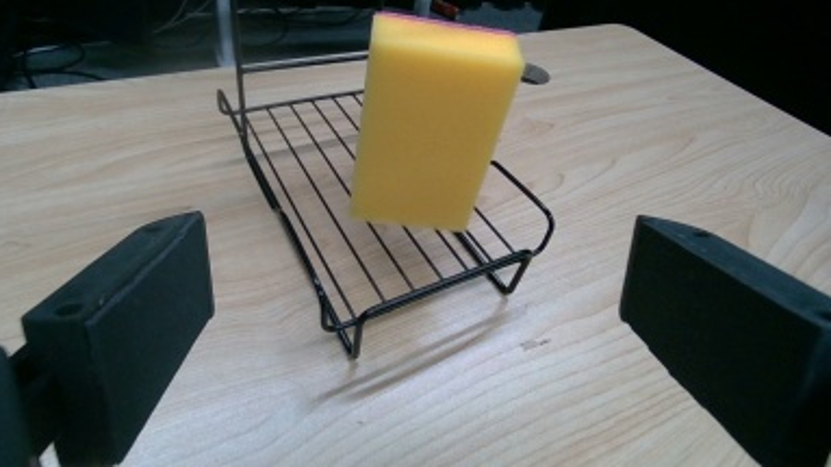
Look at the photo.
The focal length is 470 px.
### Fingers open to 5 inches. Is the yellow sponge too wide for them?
nope

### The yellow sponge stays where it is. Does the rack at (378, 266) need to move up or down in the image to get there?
up

